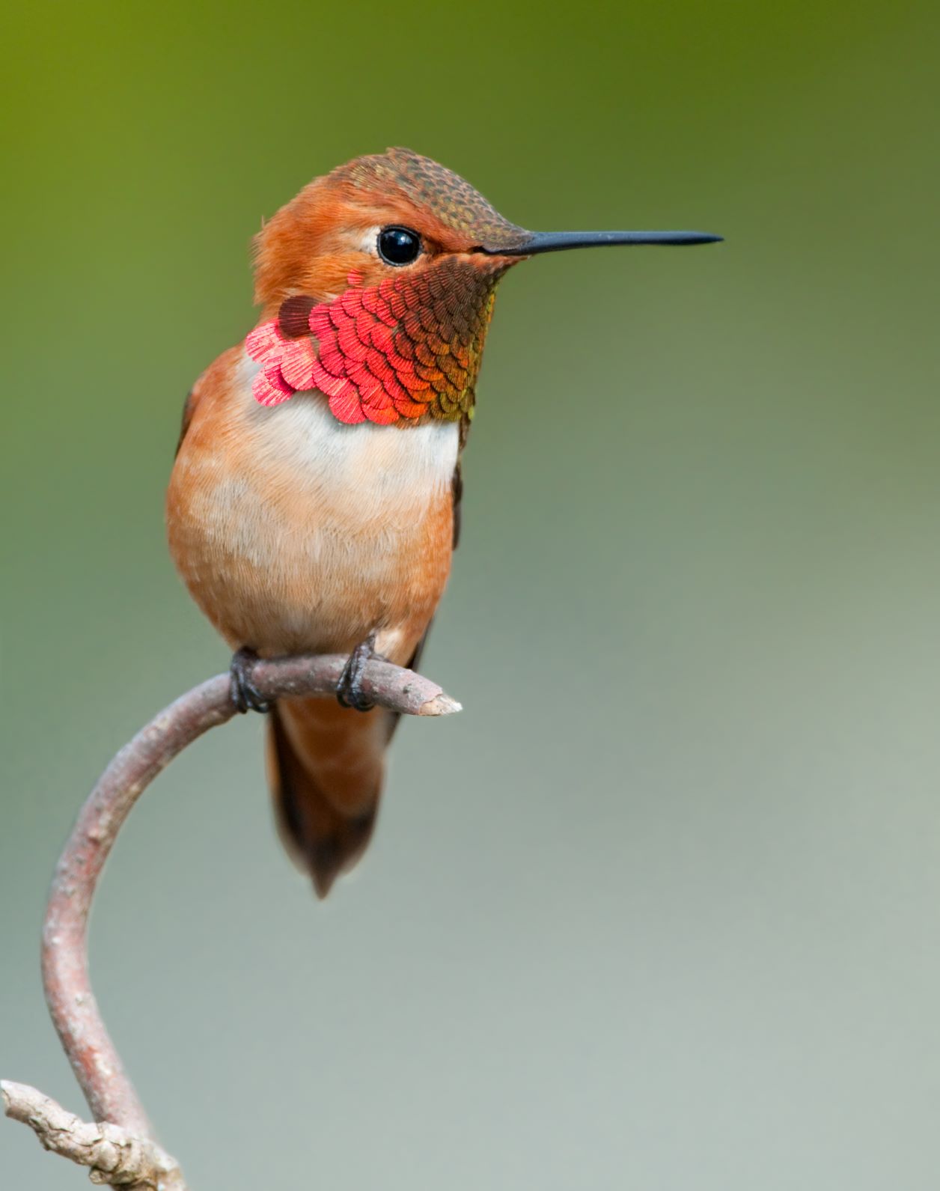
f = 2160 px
Width-wise, the hummingbird at [344, 459] comes in at 0.022 meters.
Relative to the camera, the hummingbird at [344, 459] sits at a depth of 0.167 meters.
